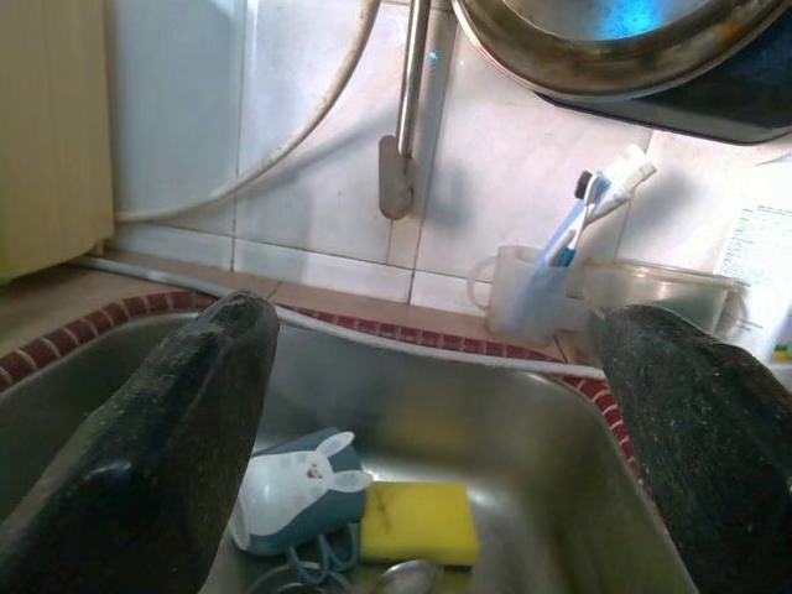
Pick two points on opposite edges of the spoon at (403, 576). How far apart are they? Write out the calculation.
Real span ≈ 4.5 cm
Edges: (381, 576), (439, 576)
Span in the image = 439 − 381 = 58 px
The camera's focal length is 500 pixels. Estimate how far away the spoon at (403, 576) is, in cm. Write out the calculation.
Depth = focal length × real span ÷ span in the image = 500 × 4.5 ÷ 58 = 38.8 cm
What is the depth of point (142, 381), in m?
0.065
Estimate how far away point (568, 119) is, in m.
0.449
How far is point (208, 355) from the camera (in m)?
0.070
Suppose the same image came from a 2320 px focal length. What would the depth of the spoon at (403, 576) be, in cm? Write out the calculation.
Depth = focal length × real span ÷ span in the image = 2320 × 4.5 ÷ 58 = 180.0 cm
